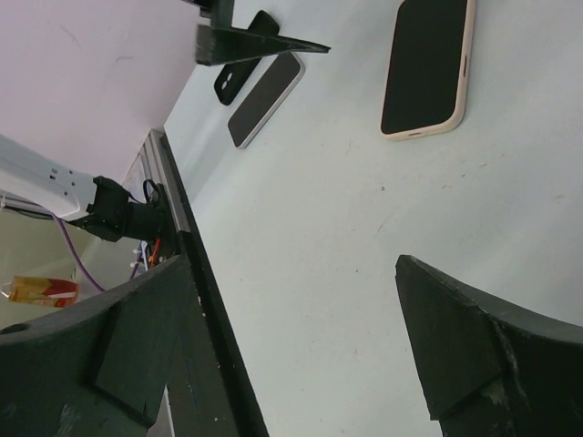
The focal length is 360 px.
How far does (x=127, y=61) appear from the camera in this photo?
72.3 centimetres

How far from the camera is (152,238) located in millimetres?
620

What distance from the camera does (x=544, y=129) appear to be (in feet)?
0.79

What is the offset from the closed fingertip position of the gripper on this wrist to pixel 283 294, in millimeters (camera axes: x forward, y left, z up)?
(233, 12, -62)

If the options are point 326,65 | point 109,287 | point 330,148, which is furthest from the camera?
point 109,287

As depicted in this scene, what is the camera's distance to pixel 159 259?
581mm

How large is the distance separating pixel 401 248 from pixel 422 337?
184 millimetres

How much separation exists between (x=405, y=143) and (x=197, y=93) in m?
0.51

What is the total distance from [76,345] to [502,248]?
251mm

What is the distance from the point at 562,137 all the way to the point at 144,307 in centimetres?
26.7

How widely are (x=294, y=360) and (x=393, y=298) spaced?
124mm

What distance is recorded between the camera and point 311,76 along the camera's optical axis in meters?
0.44

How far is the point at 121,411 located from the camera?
9.1 cm

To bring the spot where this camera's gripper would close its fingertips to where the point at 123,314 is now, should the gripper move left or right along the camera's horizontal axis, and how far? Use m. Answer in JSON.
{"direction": "left", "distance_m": 0.043}

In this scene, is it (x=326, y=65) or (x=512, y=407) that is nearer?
(x=512, y=407)

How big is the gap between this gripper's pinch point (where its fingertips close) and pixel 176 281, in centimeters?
4.7

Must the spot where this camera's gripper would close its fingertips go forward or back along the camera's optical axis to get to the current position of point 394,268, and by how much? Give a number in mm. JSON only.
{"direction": "forward", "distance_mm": 146}

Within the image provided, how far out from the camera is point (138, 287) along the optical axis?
4.11 inches

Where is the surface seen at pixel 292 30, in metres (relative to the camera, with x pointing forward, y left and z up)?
(0.502, 0.004, 0.270)

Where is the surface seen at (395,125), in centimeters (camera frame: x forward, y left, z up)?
(32.0, -9.0, 8.6)

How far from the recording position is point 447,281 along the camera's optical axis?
0.11 metres

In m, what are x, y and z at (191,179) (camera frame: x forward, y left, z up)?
(0.620, 0.181, 0.071)

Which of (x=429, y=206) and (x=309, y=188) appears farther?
(x=309, y=188)

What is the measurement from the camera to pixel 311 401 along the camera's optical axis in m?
0.32

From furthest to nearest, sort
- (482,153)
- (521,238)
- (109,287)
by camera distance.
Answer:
1. (109,287)
2. (482,153)
3. (521,238)

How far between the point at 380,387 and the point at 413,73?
271 mm

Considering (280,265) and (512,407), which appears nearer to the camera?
(512,407)
